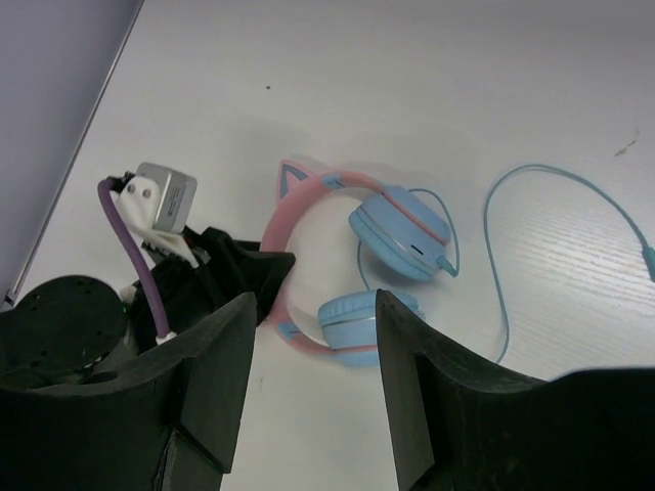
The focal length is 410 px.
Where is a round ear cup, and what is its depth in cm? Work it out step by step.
Pixel: (410, 251)
Edges: (366, 199), (437, 262)
Apparent size = sqrt((437 - 366)^2 + (262 - 199)^2) = 95 px
True size ≈ 7.3 cm
Distance from the camera = focal length * true size / apparent size = 410 * 7.3 / 95 = 31.5 cm
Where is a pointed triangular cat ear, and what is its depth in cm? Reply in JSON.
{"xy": [292, 173], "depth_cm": 43.2}
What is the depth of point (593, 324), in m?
0.302
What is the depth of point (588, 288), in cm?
30.7
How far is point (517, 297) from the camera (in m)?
0.326
